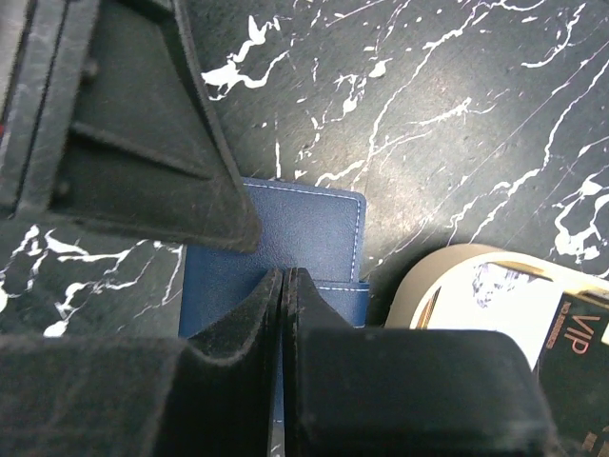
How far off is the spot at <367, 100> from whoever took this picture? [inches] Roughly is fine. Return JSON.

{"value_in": 7}

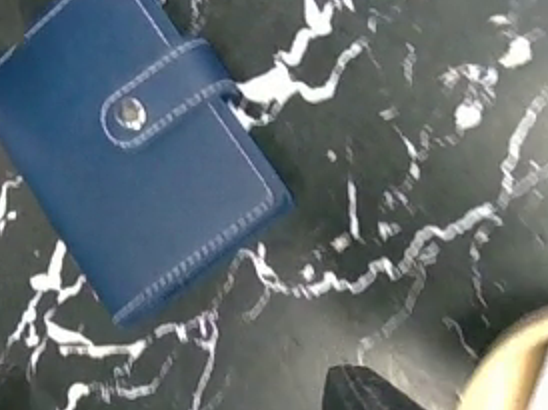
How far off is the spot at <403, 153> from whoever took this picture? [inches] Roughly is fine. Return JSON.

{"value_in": 10}

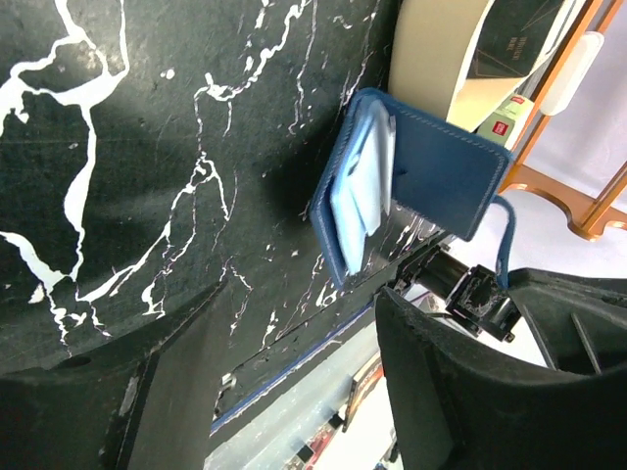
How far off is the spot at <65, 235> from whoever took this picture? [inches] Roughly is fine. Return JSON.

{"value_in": 5}

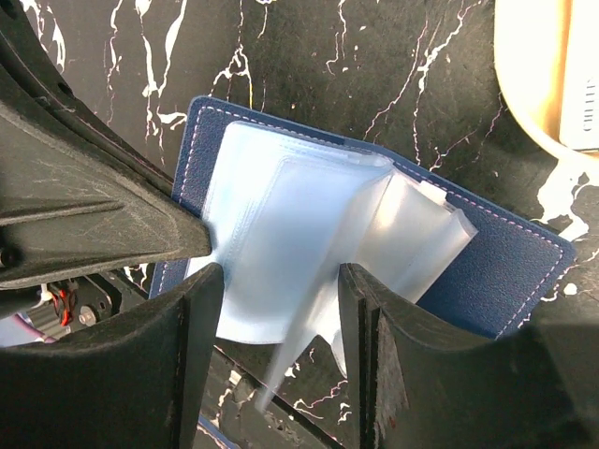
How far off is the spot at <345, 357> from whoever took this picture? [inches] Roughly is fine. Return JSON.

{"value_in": 5}

